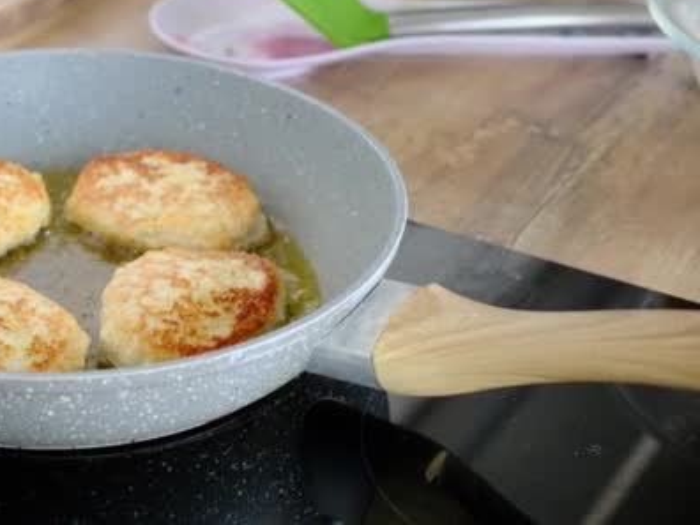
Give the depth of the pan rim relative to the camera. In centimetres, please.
71.9 cm
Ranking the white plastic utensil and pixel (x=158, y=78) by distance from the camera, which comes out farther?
The white plastic utensil
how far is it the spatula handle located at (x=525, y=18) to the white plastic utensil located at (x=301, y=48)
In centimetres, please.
11.4 cm
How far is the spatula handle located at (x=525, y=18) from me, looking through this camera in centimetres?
107.4 cm
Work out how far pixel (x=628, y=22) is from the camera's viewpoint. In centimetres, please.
106.9 cm
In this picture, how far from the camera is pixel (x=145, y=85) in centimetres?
94.7 cm
